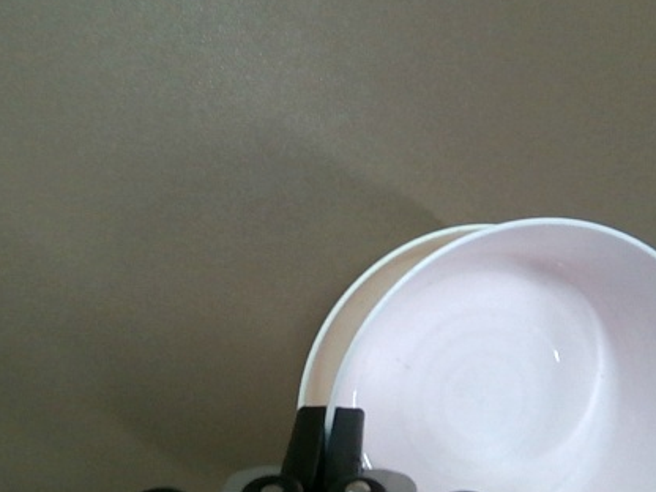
What's the camera depth reading for the pink bowl seen at (x=544, y=388)? Answer: 0.197 meters.
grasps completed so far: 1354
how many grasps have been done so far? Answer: 1354 grasps
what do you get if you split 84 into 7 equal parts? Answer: Each part is 12.
Report the depth value at the point at (x=305, y=142). Answer: 0.221 meters.
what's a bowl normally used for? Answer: It's used for holding or serving food.
Estimate depth: the point at (x=163, y=67). Answer: 0.212 meters.
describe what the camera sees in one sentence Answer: A pale pinkish-white bowl sits on top of another bowl with a tan inside and white rim, on a plain brownish-grey surface, with black gripper tips at the bottom edge.
